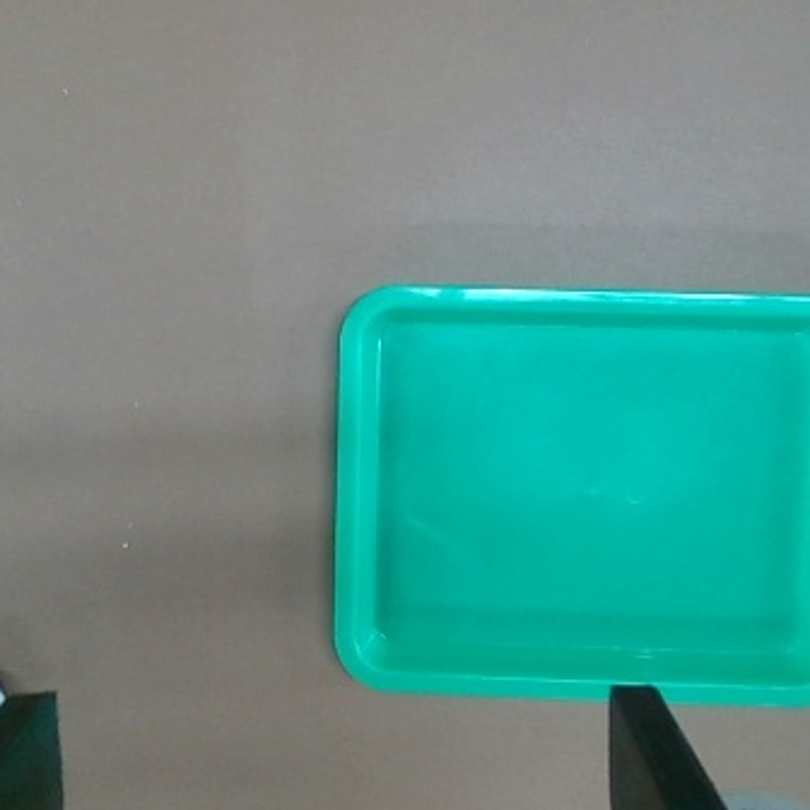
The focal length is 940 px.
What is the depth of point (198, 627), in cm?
63.3
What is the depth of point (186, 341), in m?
0.62
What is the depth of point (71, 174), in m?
0.62
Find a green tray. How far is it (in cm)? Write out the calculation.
Location: (601, 488)
Endpoints: (597, 697), (606, 292)
Size in pixels = sqrt((606 - 597)^2 + (697 - 292)^2) = 405 px
Physical size: about 26.0 cm
Distance = focal length * physical size / size in pixels = 940 * 26.0 / 405 = 60.3 cm
